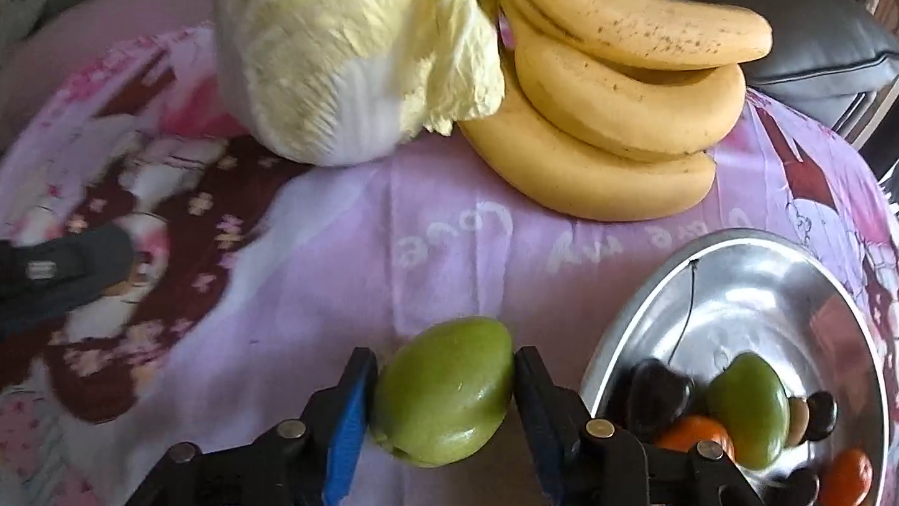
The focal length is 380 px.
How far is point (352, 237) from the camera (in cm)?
17.0
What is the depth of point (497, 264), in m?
0.165
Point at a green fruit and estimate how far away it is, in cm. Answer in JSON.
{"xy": [445, 391], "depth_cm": 9.9}
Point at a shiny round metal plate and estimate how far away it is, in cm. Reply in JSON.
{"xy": [731, 293], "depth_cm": 15.0}
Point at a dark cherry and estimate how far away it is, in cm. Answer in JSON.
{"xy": [658, 397], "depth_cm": 11.8}
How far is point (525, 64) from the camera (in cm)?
14.5
